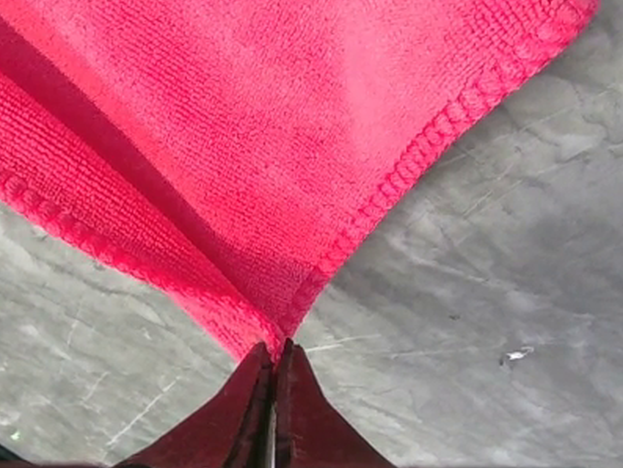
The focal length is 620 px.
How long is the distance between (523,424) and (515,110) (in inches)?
4.21

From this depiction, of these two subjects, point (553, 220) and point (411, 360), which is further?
point (411, 360)

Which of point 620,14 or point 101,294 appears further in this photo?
point 101,294

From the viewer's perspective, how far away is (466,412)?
19.4 centimetres

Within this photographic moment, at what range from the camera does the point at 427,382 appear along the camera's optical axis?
190 mm

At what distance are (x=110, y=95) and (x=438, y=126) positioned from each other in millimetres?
77

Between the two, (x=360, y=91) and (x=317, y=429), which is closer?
(x=317, y=429)

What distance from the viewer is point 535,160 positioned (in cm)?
13.5

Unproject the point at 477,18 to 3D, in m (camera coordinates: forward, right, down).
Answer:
(0.115, 0.030, -0.039)

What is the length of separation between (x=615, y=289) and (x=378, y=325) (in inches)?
2.51

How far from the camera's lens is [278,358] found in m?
0.14

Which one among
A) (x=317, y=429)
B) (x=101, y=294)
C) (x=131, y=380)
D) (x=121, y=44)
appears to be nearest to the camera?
(x=317, y=429)

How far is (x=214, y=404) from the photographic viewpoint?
102mm

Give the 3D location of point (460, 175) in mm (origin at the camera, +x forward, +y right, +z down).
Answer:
(142, 34, -13)

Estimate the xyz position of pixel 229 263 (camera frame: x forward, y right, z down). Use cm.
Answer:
(16.0, -2.1, 0.8)

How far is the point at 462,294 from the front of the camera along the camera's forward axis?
0.16 meters

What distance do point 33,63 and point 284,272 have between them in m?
0.08

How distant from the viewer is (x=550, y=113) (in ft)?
0.42

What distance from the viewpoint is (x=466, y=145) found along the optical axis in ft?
0.45

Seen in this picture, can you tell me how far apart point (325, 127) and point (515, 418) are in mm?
112

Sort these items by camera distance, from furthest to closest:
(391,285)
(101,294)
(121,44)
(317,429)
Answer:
(101,294)
(391,285)
(121,44)
(317,429)

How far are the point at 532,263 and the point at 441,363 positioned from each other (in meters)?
0.05

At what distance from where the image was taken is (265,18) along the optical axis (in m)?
0.13
